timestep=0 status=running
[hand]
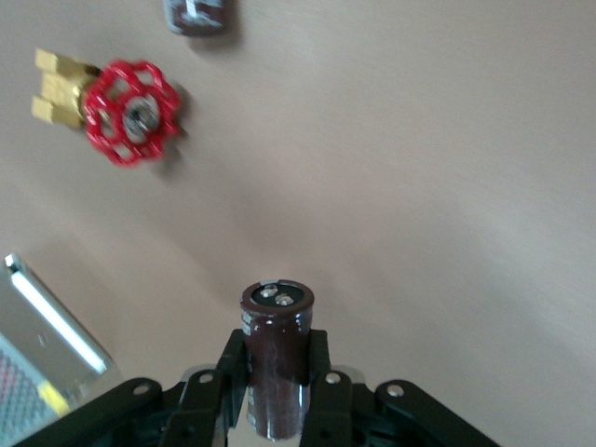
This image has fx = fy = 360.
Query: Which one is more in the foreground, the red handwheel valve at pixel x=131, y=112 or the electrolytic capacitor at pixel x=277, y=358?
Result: electrolytic capacitor
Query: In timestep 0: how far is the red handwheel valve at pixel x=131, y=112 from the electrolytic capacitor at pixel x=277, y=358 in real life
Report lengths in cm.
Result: 12.9
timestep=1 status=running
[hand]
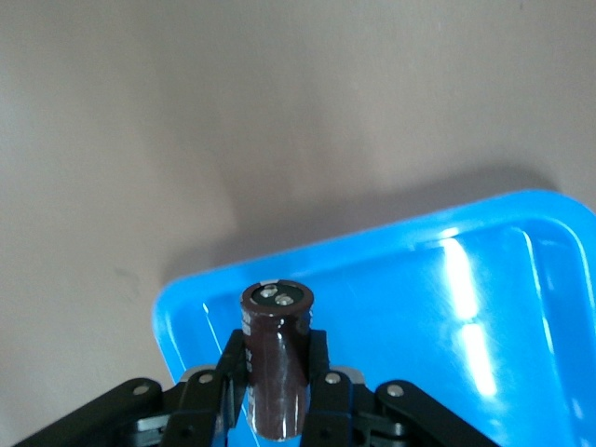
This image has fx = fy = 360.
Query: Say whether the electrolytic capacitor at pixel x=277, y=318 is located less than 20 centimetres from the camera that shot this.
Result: Yep.
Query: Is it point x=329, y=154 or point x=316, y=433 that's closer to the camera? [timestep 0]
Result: point x=316, y=433
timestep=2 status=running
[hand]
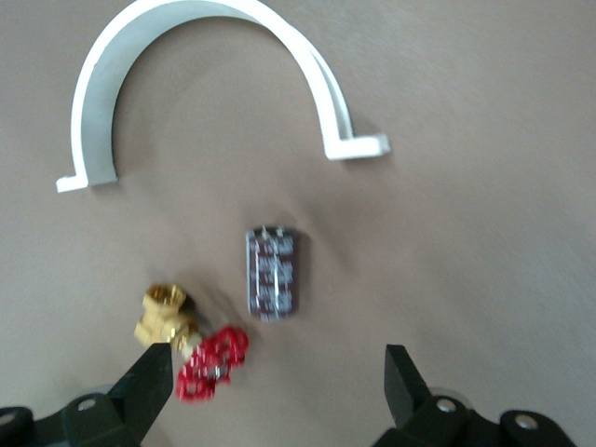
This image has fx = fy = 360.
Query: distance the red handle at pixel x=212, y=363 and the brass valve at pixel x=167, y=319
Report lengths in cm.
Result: 4.7
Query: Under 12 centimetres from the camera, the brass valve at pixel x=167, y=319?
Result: Nope.
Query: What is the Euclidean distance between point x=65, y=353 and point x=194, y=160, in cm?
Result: 21.0
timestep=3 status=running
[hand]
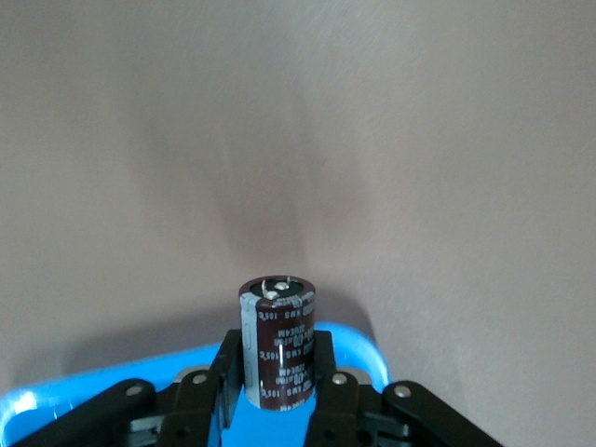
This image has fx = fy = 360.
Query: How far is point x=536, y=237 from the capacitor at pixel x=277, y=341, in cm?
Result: 17.0
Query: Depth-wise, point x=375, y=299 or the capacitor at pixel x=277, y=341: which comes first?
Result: capacitor at pixel x=277, y=341
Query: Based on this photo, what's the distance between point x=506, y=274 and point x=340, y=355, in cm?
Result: 11.1
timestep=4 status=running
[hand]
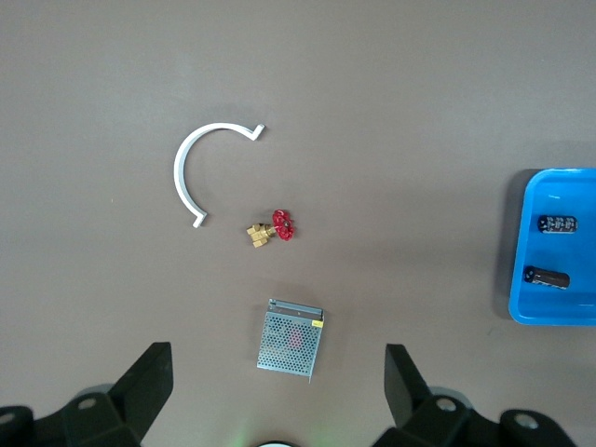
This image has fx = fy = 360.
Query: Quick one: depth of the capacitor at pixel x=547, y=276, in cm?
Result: 59.6
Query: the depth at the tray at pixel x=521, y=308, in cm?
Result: 62.1
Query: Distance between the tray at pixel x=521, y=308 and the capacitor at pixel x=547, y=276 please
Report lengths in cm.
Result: 7.0
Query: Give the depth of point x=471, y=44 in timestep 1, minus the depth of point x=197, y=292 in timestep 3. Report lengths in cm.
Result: -4.6
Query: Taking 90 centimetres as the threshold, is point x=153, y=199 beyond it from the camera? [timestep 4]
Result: Nope.
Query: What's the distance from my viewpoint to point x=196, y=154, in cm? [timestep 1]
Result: 23.6
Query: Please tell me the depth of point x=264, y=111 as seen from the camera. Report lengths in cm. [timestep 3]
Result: 21.8
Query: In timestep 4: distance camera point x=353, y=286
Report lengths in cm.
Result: 63.7
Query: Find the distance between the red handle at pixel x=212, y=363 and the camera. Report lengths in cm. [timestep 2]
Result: 20.2
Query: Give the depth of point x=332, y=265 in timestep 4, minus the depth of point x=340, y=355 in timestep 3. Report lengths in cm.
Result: 42.4
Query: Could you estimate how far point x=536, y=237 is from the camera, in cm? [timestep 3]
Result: 21.1
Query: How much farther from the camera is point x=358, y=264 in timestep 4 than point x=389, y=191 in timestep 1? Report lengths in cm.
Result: 41.0
